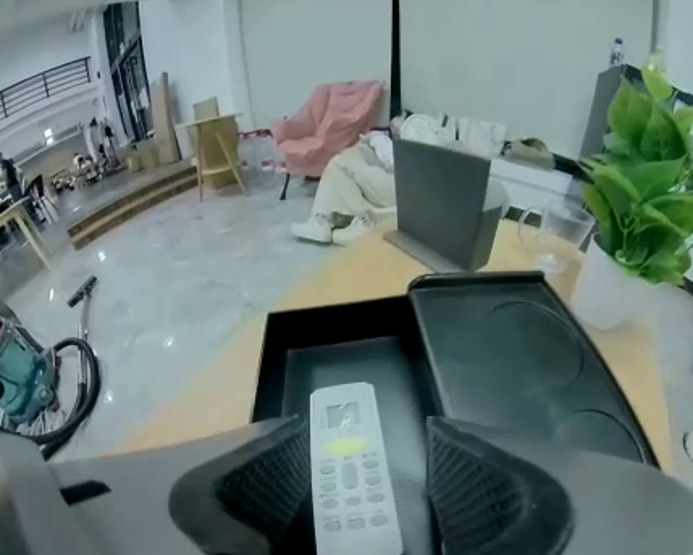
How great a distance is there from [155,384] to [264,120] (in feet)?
9.094

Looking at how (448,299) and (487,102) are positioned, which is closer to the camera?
(448,299)

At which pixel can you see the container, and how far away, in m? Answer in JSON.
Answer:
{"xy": [278, 354], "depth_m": 0.214}

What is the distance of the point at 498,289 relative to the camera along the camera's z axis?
19.3 cm

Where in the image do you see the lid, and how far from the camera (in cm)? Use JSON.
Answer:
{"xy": [540, 367], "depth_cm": 13.3}

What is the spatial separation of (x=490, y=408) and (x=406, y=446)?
0.077 metres

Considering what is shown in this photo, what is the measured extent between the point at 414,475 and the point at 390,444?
30 mm

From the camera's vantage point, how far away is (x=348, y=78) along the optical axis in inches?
69.62

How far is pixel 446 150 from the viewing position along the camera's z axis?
25.9 cm

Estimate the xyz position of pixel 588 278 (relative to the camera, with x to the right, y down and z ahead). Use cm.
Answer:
(30.3, -0.6, 22.6)

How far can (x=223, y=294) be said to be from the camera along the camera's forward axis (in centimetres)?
106.3

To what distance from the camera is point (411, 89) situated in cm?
159.6

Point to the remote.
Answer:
(349, 471)

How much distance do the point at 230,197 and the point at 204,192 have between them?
1.753 feet

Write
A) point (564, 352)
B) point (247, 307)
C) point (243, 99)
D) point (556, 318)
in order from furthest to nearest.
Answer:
point (243, 99)
point (247, 307)
point (556, 318)
point (564, 352)

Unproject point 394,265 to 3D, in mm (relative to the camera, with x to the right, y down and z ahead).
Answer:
(71, -18, 355)

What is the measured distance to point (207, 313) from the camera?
3.190 feet

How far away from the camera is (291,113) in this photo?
2241 mm

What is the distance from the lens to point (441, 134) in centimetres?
122.6

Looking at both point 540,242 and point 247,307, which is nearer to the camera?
point 540,242
